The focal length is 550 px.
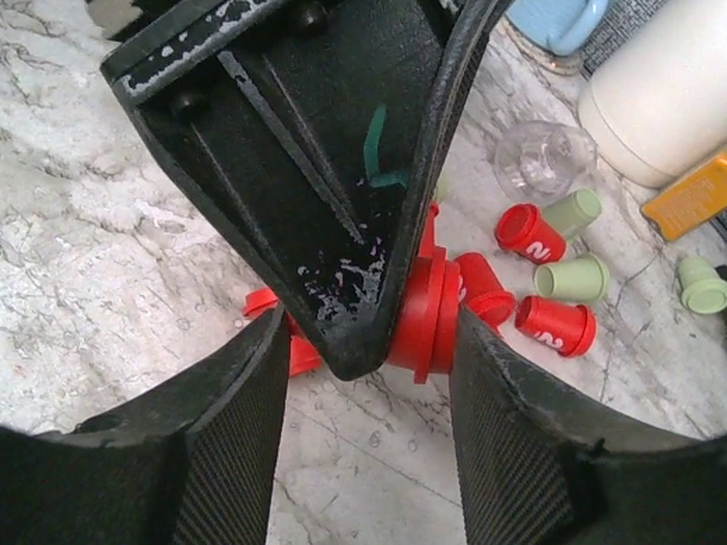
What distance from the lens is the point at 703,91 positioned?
427 millimetres

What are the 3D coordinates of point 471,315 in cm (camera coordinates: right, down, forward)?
(2.7, 1.1, 13.8)

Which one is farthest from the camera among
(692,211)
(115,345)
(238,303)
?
(692,211)

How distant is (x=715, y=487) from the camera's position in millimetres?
39

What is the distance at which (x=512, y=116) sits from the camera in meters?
0.479

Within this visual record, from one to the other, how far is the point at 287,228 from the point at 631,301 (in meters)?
0.387

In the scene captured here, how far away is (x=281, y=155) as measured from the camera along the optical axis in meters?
0.111

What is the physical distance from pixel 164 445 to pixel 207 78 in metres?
0.070

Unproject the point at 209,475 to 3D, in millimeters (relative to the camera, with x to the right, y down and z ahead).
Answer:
(-22, 28, 78)

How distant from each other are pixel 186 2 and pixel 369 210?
51mm

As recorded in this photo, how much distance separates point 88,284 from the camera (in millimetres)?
264

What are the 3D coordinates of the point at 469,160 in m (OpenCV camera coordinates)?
(0.083, -0.088, 0.425)

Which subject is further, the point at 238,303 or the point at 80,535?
the point at 238,303

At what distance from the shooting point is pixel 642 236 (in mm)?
476

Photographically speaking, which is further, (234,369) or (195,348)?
(195,348)

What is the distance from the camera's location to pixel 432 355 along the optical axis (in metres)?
0.135

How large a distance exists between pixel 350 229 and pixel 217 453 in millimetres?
52

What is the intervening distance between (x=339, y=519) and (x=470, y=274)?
158 mm

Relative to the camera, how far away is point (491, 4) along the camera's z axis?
0.093 m

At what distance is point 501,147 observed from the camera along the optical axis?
1.406 feet

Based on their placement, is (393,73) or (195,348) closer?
(393,73)

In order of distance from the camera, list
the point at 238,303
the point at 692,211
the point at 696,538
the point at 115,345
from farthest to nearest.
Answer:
the point at 692,211 → the point at 238,303 → the point at 115,345 → the point at 696,538
